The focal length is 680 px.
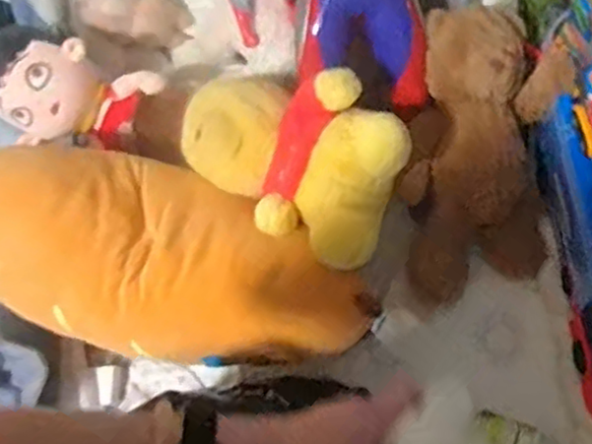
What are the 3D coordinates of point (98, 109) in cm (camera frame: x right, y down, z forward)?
(-25.8, -15.3, 97.5)

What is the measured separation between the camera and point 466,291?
3.017 feet

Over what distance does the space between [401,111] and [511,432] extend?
42.8cm

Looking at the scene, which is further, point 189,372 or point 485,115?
point 189,372

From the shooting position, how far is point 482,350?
0.890 metres

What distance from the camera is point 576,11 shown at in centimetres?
82.5

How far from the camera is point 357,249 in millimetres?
776

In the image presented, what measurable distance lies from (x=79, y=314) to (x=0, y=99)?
1.011ft

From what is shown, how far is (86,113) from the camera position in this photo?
0.981 metres

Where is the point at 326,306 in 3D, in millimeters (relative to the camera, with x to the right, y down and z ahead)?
(39, 98, 798)

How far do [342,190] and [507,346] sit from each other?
320 mm

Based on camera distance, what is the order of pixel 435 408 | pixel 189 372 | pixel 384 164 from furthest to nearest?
pixel 189 372 → pixel 384 164 → pixel 435 408

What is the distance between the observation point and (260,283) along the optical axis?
795 millimetres

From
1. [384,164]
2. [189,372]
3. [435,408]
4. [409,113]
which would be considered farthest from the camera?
[189,372]

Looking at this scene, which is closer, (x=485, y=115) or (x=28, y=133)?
(x=485, y=115)

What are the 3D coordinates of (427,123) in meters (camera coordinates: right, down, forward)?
(0.173, -0.128, 0.864)

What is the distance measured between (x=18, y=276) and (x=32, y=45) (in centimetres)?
29.1

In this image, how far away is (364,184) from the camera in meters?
0.812

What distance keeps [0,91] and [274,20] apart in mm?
354

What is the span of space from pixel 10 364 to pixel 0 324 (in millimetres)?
54

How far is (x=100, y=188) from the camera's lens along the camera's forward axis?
2.775 feet

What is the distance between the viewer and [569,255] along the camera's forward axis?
841mm
